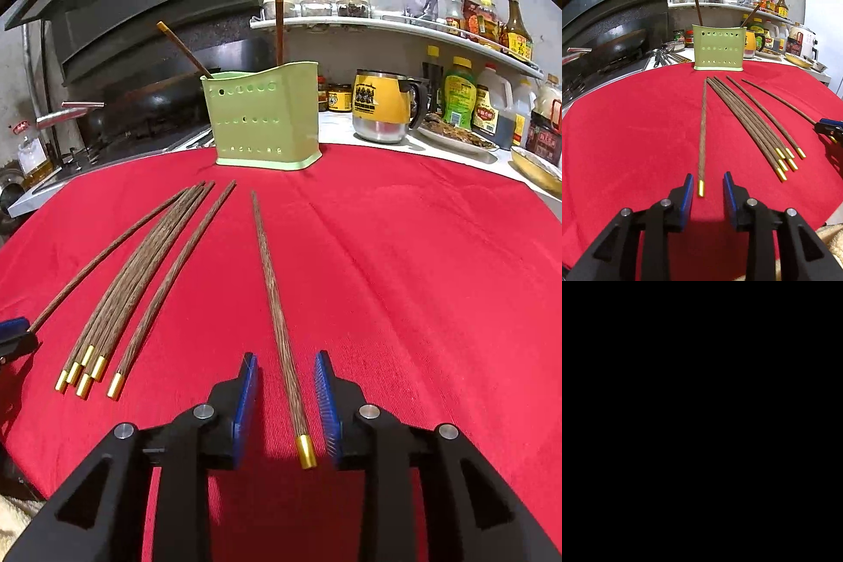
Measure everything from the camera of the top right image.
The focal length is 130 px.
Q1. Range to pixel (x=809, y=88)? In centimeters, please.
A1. 29.2 centimeters

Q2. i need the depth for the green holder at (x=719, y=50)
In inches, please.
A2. 11.4 inches

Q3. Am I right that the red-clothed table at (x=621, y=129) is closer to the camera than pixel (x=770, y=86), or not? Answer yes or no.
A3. Yes

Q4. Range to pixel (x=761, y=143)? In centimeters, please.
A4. 15.4 centimeters

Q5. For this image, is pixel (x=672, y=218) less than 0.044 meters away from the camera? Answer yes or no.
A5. No

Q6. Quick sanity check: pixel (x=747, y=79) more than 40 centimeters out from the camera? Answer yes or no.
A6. No

